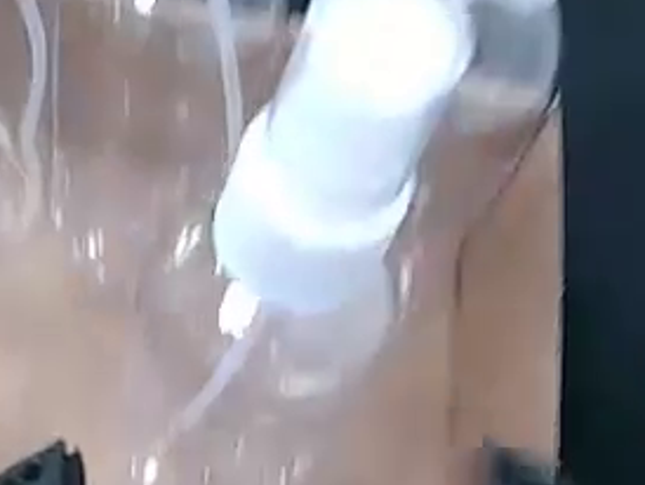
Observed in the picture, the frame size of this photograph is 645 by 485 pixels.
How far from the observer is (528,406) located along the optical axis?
219 millimetres

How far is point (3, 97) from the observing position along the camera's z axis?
24.5cm

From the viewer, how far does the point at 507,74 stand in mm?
204

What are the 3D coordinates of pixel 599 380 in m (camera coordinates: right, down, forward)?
(0.066, 0.033, 0.265)

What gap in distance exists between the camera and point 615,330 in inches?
10.76

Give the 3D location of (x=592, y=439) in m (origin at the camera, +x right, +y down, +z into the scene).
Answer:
(0.063, 0.046, 0.257)

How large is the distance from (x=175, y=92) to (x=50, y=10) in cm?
3.4

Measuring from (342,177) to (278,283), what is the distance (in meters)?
0.026

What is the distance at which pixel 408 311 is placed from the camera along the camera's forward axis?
0.265 m

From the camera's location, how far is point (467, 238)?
0.900 ft

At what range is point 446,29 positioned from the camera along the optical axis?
0.131 meters

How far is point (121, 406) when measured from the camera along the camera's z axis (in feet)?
0.772

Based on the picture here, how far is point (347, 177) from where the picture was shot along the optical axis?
0.452ft

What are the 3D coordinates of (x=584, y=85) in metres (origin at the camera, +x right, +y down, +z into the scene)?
(0.072, -0.043, 0.310)

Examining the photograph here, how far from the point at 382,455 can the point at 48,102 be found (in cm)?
11.2

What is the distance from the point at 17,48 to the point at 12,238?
4.7 centimetres

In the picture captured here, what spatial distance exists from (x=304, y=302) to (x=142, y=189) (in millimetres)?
109
